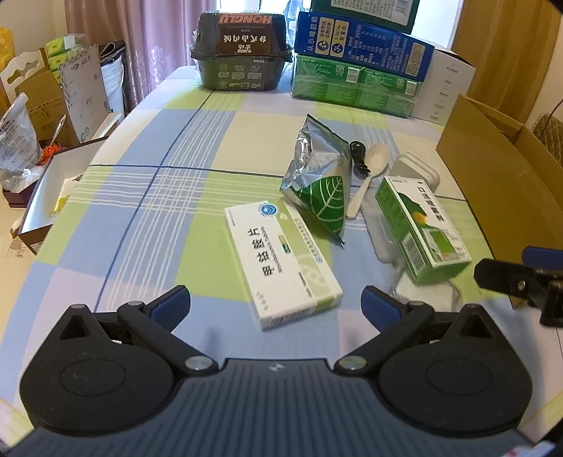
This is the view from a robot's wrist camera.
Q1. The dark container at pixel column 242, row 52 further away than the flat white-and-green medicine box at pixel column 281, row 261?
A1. yes

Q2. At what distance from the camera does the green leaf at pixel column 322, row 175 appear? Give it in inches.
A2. about 10.6 in

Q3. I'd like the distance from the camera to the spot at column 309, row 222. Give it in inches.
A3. about 11.2 in

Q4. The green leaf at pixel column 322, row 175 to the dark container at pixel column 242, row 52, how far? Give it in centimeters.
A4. about 32.7 cm

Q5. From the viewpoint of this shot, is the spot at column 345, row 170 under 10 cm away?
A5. no

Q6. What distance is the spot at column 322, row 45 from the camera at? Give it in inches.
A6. about 15.8 in

